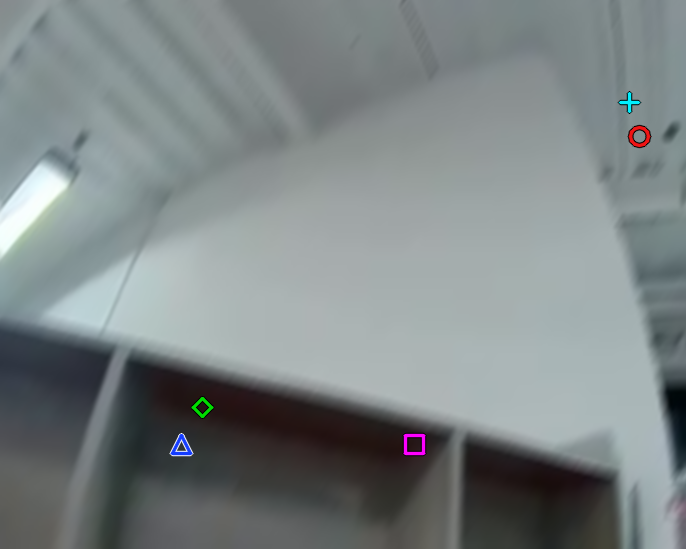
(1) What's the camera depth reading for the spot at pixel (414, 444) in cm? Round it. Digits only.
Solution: 39
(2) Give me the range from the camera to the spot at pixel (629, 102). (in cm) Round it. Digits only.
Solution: 154
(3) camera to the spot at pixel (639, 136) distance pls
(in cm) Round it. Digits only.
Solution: 163
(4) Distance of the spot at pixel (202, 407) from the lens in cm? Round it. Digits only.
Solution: 38
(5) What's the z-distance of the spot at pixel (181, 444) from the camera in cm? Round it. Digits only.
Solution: 38
